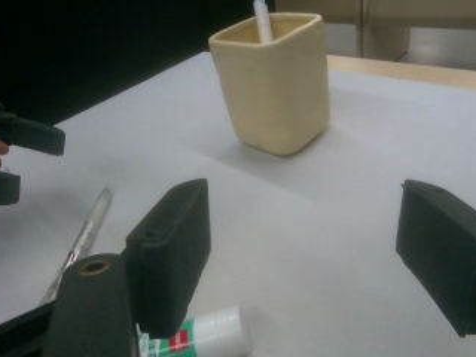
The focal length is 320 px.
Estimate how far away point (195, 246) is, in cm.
8.6
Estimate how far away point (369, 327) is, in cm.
18.1
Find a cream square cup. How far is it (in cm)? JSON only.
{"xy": [271, 73], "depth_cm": 26.0}
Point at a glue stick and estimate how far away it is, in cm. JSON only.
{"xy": [213, 335], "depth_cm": 16.8}
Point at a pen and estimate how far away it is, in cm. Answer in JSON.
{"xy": [88, 234], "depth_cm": 27.2}
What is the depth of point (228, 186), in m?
0.300
